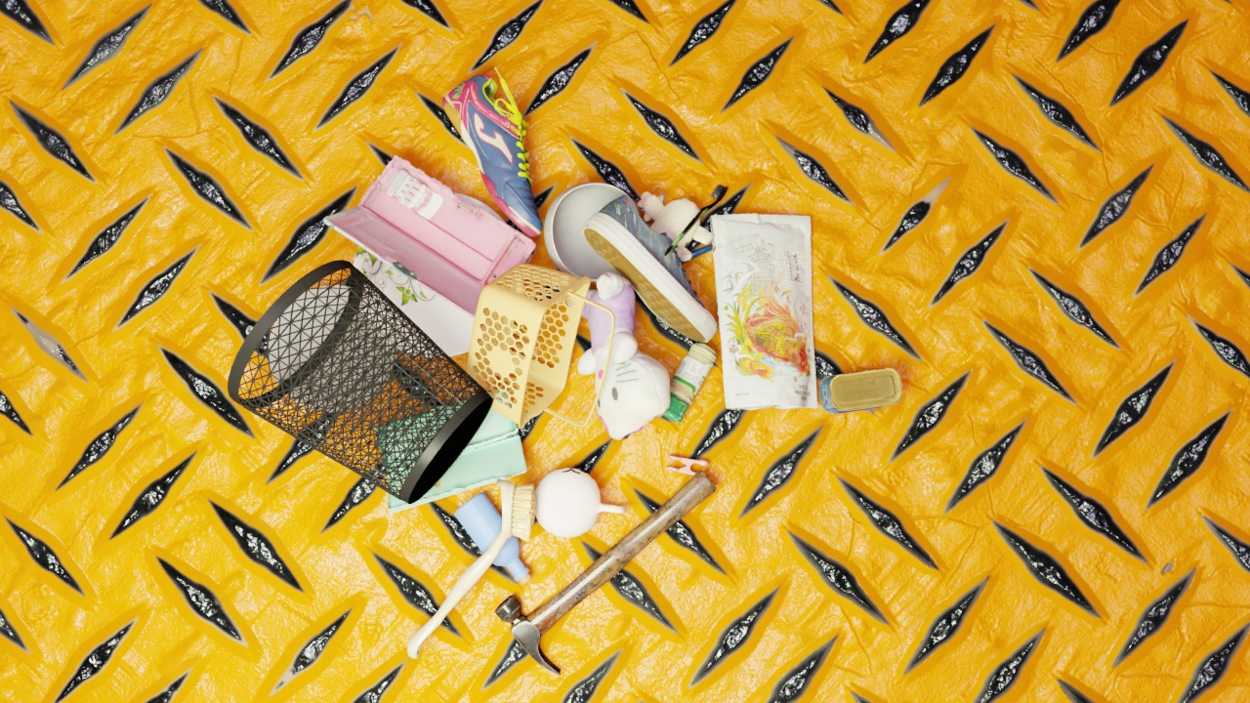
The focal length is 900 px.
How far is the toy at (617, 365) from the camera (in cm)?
118.1
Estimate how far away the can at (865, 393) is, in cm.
120.4
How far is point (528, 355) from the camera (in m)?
1.068
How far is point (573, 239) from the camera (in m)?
1.178
